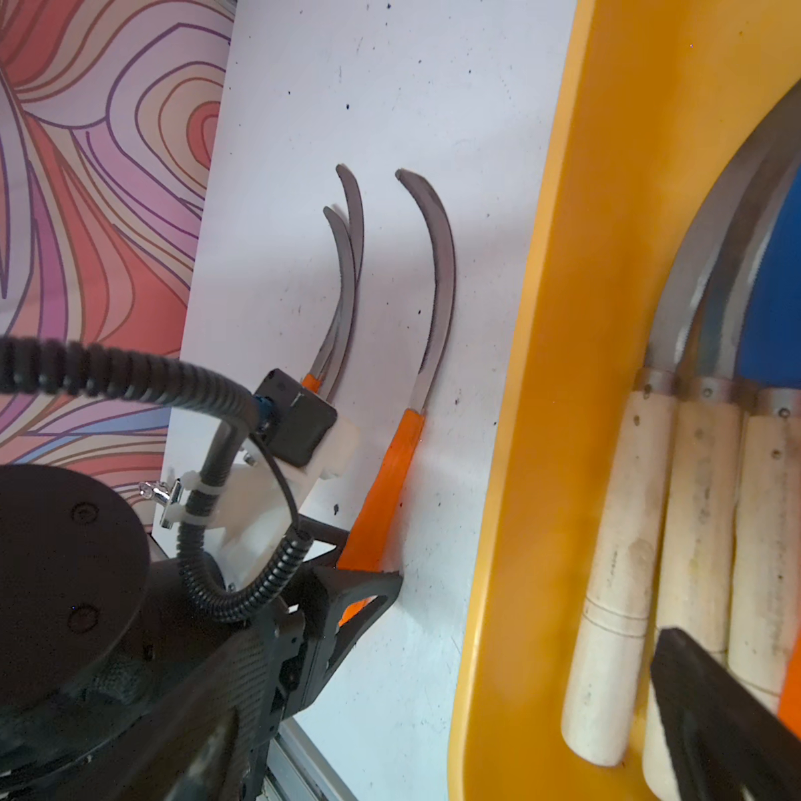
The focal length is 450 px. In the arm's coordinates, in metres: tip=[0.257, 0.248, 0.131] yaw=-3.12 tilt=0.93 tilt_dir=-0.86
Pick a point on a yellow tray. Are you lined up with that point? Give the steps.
Yellow tray: at (677, 73)
Spot straight below the gripper: (631, 591)
Offset right in the image ≈ 0.032 m
Offset up in the image ≈ 0.192 m
Image right, in the arm's axes = (cos(yaw), sin(yaw)) = (cos(-3.12), sin(-3.12)) = (-1.000, -0.022)
Image up, in the arm's axes = (-sin(yaw), cos(yaw)) = (0.022, -1.000)
Move = offset right · image right + offset up · image up = 0.032 · (-1.000, -0.022) + 0.192 · (0.022, -1.000) = (-0.028, -0.193) m
Goal = tip + move = (0.257, 0.248) + (-0.028, -0.193) = (0.229, 0.055) m
Length of the move = √((-0.028)² + (-0.193)²) = 0.195 m
Lined up (within 0.02 m)? 0.195 ≥ 0.02, so no
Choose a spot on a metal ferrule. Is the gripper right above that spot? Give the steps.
Metal ferrule: at (779, 402)
Spot straight below the gripper: (631, 591)
Offset right in the image ≈ 0.052 m
Offset up in the image ≈ 0.061 m
Image right, in the arm's axes = (cos(yaw), sin(yaw)) = (cos(-3.12), sin(-3.12)) = (-1.000, -0.022)
Image up, in the arm's axes = (-sin(yaw), cos(yaw)) = (0.022, -1.000)
Move = offset right · image right + offset up · image up = 0.052 · (-1.000, -0.022) + 0.061 · (0.022, -1.000) = (-0.051, -0.062) m
Goal = tip + move = (0.257, 0.248) + (-0.051, -0.062) = (0.206, 0.186) m
Length of the move = √((-0.051)² + (-0.062)²) = 0.080 m
Lined up (within 0.02 m)? 0.080 ≥ 0.02, so no
